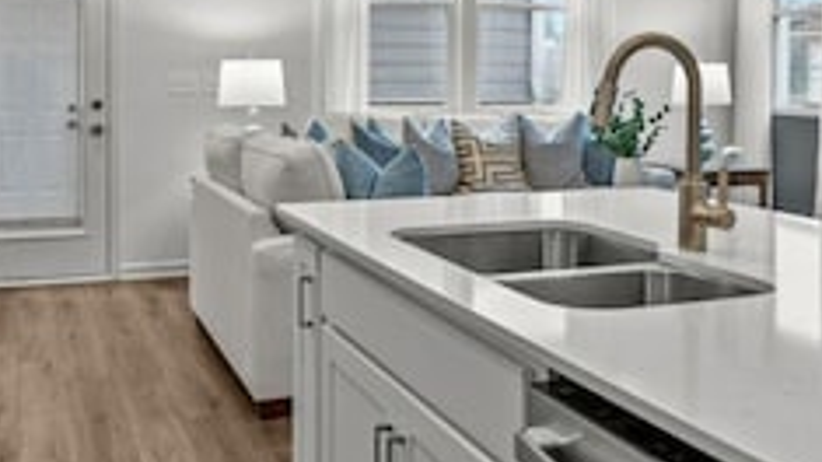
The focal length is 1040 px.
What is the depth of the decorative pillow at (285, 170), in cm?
360.4
